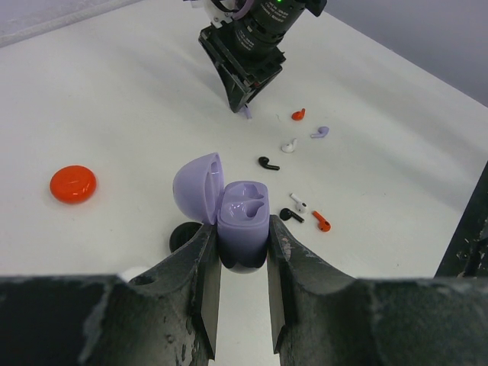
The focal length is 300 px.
(1) Would you mind estimating how wide the small round red disc is?
a: 0.086 m b: 0.160 m c: 0.047 m d: 0.025 m
Solution: c
(2) I'm wondering how far the black stemmed earbud seen at <263, 160> is from the small round red disc seen at <73, 184>.
a: 0.131 m b: 0.440 m c: 0.805 m d: 0.240 m
Solution: d
(3) What distance separates the small round red disc from the camera?
a: 0.157 m b: 0.072 m c: 0.757 m d: 0.345 m
Solution: d
(4) Could you estimate how far the black stemmed earbud seen at <263, 160> is from the camera?
a: 0.194 m b: 0.420 m
Solution: b
